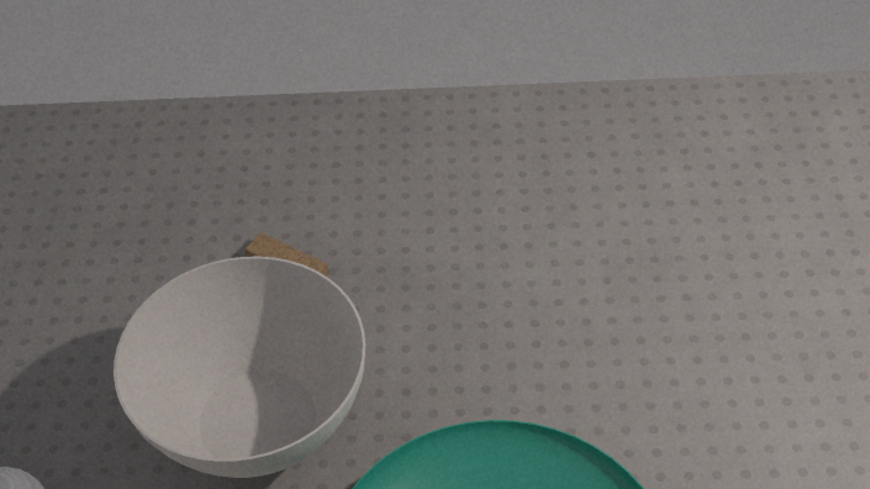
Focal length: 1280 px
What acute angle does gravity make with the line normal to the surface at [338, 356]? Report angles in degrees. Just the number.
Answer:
61
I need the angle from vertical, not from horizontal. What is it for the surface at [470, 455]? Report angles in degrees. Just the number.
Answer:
61
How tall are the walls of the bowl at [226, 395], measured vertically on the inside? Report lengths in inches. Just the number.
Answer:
3
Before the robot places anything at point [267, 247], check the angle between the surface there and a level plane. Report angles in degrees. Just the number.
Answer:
0
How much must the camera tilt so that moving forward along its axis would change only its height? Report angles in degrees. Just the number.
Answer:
41
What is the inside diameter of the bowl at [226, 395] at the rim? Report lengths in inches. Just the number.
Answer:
7
